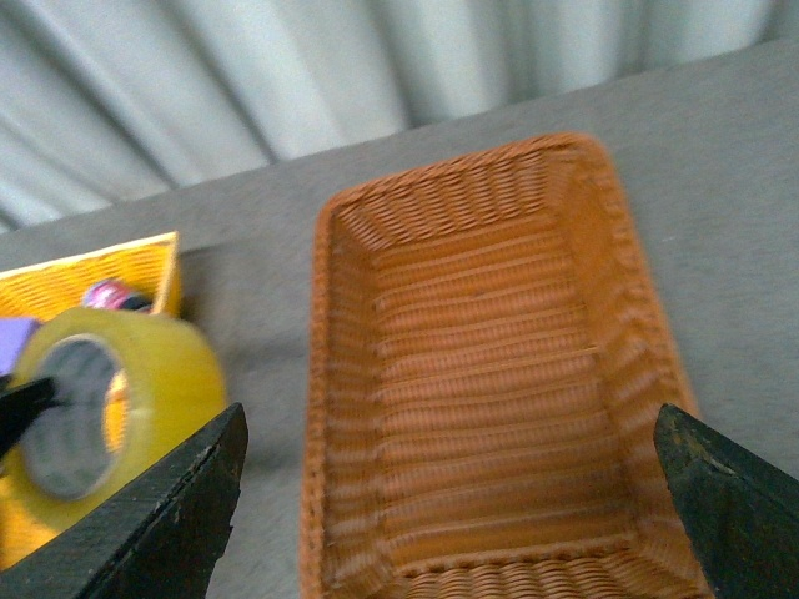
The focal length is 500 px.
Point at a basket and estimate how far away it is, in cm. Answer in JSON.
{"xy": [495, 365], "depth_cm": 38.5}
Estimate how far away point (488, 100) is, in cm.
53.8
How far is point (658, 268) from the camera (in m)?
0.396
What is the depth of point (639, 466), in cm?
31.4
